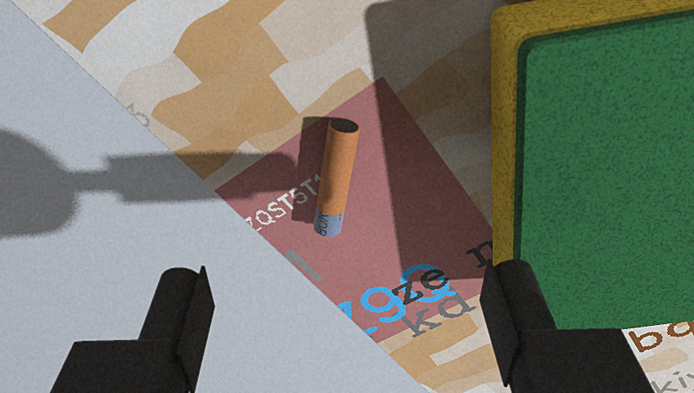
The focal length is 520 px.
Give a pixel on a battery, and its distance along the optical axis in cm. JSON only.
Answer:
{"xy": [335, 176], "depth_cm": 17.8}

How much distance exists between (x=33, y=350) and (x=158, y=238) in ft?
0.318

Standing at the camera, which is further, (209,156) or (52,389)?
(209,156)

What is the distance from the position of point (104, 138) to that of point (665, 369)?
10.89 inches

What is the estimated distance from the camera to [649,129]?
14.2 cm

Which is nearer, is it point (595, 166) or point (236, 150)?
point (595, 166)

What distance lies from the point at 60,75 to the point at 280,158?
75 mm

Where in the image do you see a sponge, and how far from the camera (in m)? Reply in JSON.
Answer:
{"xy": [597, 156], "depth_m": 0.147}

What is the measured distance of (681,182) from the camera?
0.500ft

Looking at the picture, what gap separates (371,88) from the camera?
17.1cm

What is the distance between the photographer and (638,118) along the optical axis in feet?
0.460

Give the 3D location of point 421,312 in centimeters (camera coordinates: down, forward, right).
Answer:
(5.2, 23.2, 3.3)

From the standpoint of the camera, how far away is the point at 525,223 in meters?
0.160

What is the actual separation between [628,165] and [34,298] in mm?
232

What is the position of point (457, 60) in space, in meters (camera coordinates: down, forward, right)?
(-0.043, 0.166, 0.035)

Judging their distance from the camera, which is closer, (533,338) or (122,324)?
(533,338)

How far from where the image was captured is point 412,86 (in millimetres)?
171

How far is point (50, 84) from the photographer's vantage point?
16.8 cm

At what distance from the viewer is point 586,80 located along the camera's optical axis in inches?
5.26
